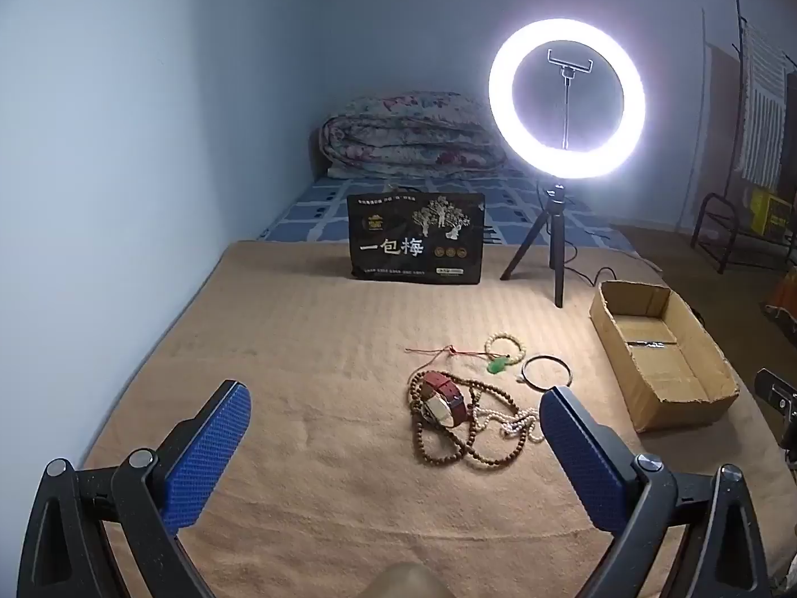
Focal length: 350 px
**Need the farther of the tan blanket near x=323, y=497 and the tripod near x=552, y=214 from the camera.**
The tripod.

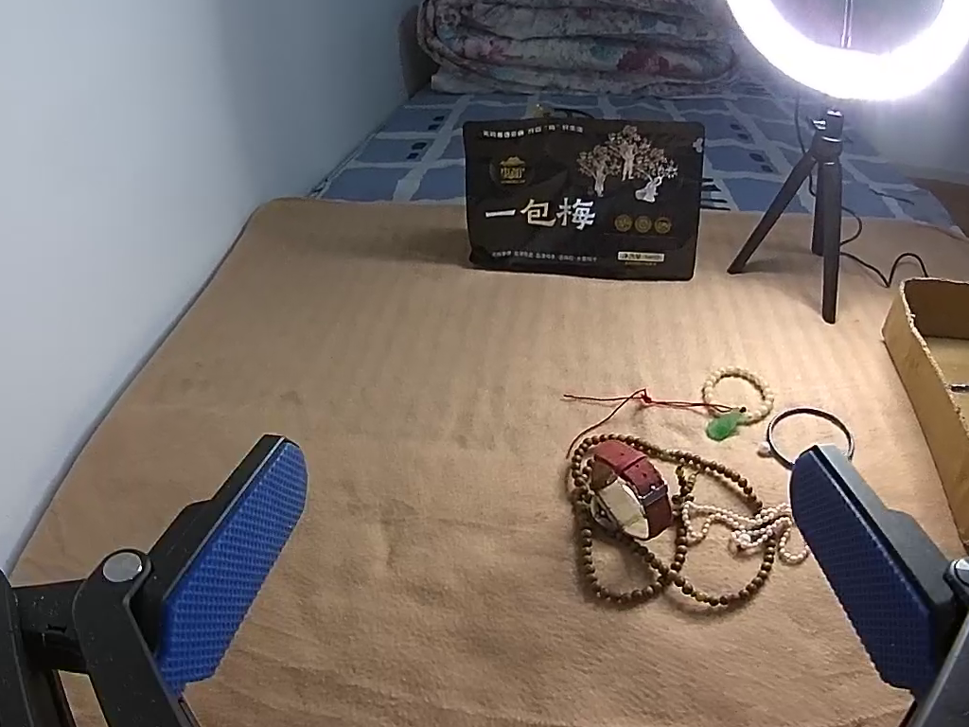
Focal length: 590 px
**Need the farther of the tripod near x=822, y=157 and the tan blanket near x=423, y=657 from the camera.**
The tripod.

